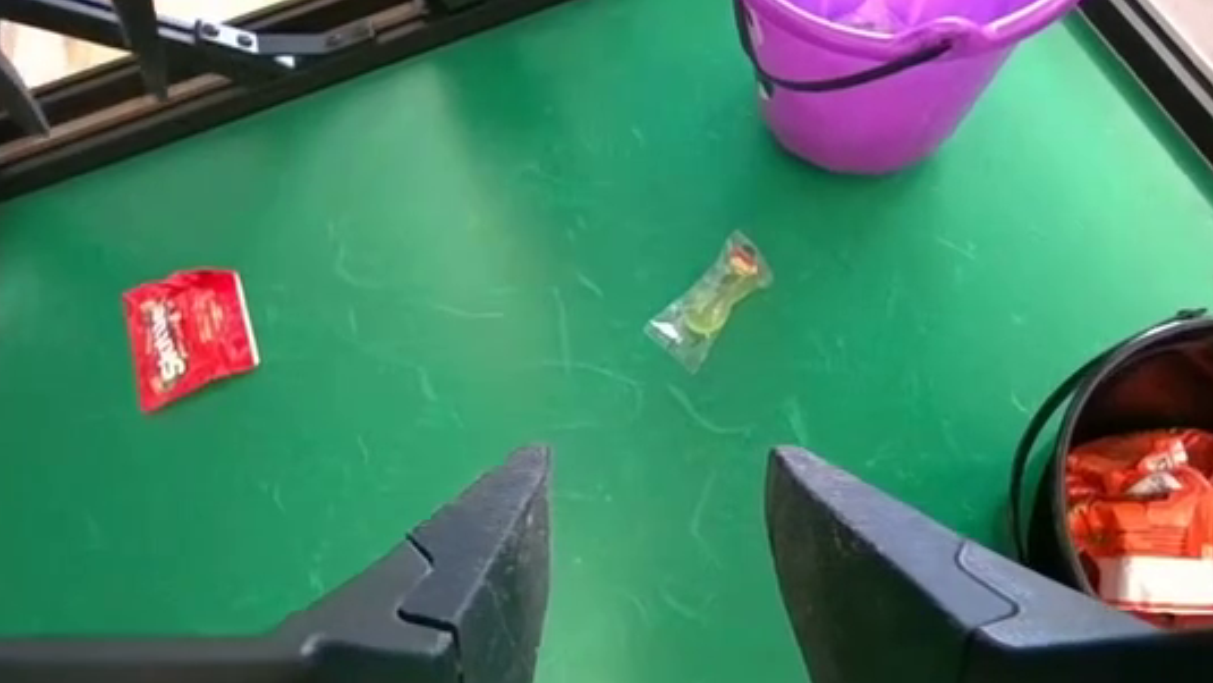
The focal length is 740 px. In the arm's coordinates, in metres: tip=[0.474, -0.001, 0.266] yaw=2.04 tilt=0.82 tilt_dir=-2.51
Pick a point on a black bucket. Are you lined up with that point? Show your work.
Black bucket: at (1180, 491)
Going straight down, the gripper lands at: (727, 641)
Error right in the picture: about 0.177 m
Error up in the picture: about 0.046 m
Picture right, in the arm's axes = (cos(yaw), sin(yaw)) = (cos(2.04), sin(2.04)) = (-0.452, 0.892)
Picture up, in the arm's axes = (-sin(yaw), cos(yaw)) = (-0.892, -0.452)
Move = error right * picture right + error up * picture up = 0.177 * (-0.452, 0.892) + 0.046 * (-0.892, -0.452) = (-0.121, 0.137) m
New position = tip + move = (0.474, -0.001) + (-0.121, 0.137) = (0.353, 0.136) m
Distance to move = sqrt((-0.121)^2 + 0.137^2) = 0.183 m
Lined up (within 0.02 m)? 0.183 >= 0.02, so no
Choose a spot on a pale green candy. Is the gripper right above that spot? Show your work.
Pale green candy: at (708, 300)
Going straight down, the gripper lands at: (727, 641)
Error right in the picture: about 0.001 m
Error up in the picture: about 0.176 m
Picture right, in the arm's axes = (cos(yaw), sin(yaw)) = (cos(2.04), sin(2.04)) = (-0.452, 0.892)
Picture up, in the arm's axes = (-sin(yaw), cos(yaw)) = (-0.892, -0.452)
Move = error right * picture right + error up * picture up = 0.001 * (-0.452, 0.892) + 0.176 * (-0.892, -0.452) = (-0.157, -0.079) m
New position = tip + move = (0.474, -0.001) + (-0.157, -0.079) = (0.317, -0.080) m
Distance to move = sqrt((-0.157)^2 + (-0.079)^2) = 0.176 m
Lined up (within 0.02 m)? 0.176 >= 0.02, so no
